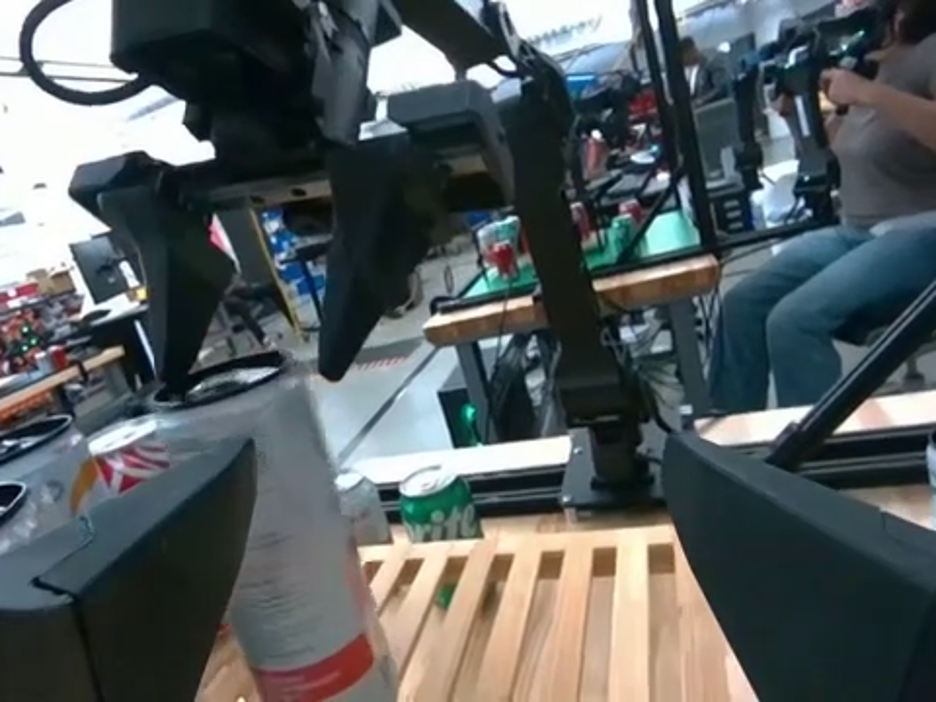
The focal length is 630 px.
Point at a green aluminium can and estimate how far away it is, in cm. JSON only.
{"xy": [435, 496], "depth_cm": 54.8}
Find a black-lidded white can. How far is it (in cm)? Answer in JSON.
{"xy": [307, 626], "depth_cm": 21.0}
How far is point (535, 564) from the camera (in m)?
0.333
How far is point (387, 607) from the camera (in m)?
0.343
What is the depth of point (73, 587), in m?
0.059
